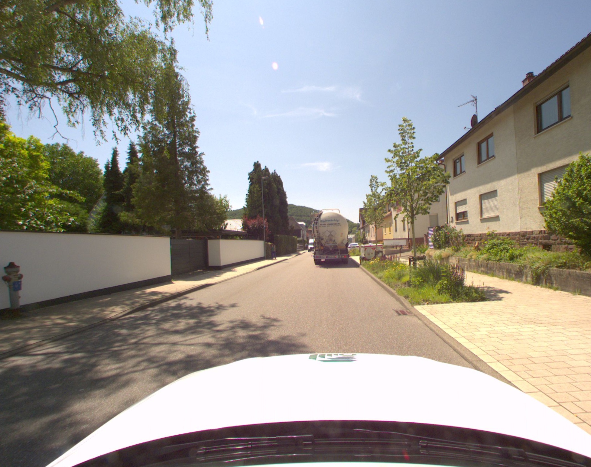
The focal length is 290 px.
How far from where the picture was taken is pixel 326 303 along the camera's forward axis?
7358mm

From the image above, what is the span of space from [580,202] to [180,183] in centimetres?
1774

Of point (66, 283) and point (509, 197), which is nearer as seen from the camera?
point (66, 283)

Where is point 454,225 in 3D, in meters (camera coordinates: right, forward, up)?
(10.94, 19.02, 0.50)

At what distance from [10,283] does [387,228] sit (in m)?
41.1

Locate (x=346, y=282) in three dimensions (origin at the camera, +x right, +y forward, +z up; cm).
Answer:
(206, 1126, -191)

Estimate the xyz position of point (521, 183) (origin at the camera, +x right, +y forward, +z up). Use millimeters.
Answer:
(9956, 11916, 2167)

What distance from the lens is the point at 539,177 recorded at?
10.8 meters

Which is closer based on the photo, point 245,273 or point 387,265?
point 387,265

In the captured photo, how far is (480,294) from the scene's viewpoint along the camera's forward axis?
6480 millimetres

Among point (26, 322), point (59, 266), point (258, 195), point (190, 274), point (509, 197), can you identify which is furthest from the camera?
point (258, 195)

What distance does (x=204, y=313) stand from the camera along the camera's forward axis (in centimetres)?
706

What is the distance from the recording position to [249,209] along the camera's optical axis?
39.2m

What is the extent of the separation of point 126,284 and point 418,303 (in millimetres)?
9247

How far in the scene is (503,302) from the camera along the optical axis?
19.6 feet

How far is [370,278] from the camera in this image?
1225 centimetres

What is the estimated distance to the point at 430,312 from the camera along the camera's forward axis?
229 inches

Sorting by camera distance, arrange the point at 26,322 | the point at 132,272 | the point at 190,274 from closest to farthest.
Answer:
the point at 26,322 → the point at 132,272 → the point at 190,274

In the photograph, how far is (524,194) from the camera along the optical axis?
11.7 m

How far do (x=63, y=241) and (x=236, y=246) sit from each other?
13629 millimetres

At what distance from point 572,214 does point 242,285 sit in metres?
10.8

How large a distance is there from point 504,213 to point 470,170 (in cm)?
419

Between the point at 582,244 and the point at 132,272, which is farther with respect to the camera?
the point at 132,272
